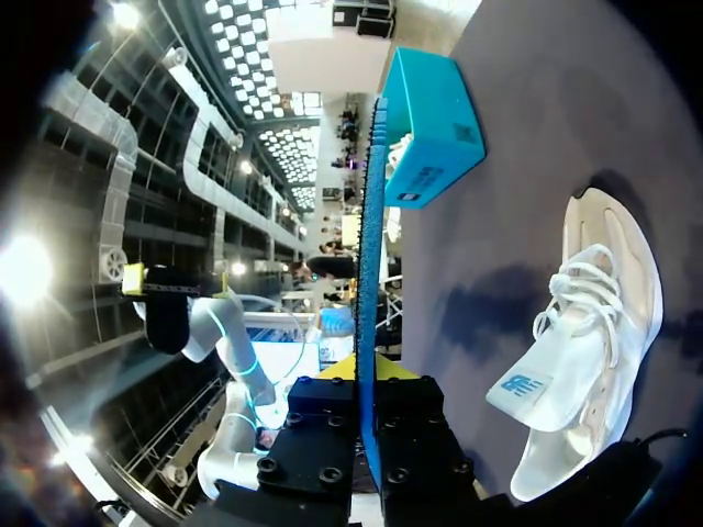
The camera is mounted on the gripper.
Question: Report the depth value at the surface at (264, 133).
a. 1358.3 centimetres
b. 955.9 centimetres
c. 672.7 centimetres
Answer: c

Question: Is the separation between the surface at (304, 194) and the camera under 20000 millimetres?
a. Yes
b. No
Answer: a

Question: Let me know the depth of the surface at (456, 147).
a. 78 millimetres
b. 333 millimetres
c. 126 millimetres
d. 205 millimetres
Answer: b

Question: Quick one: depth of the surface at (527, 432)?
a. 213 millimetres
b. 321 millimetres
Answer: a

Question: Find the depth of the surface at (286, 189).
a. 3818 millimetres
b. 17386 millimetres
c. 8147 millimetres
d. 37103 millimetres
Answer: c

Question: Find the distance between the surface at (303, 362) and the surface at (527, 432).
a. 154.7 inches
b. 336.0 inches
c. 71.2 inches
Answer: c

